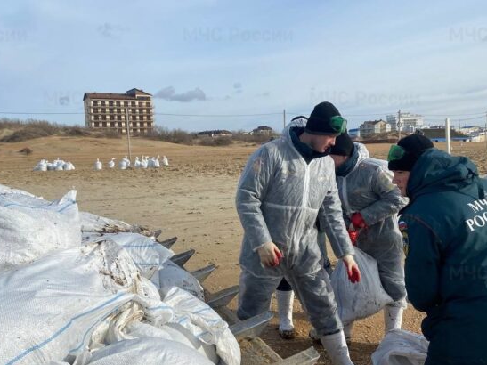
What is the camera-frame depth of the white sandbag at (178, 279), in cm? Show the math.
Opposite edges: (157, 270), (204, 300)
Real size across the line of sight ≈ 36.4 cm
Apparent size = √((204 − 157)² + (300 − 270)²) = 56 px
Focal length ≈ 550 px
Distance from the camera = focal length × real size ÷ apparent size = 550 × 36.4 ÷ 56 = 357.5 cm
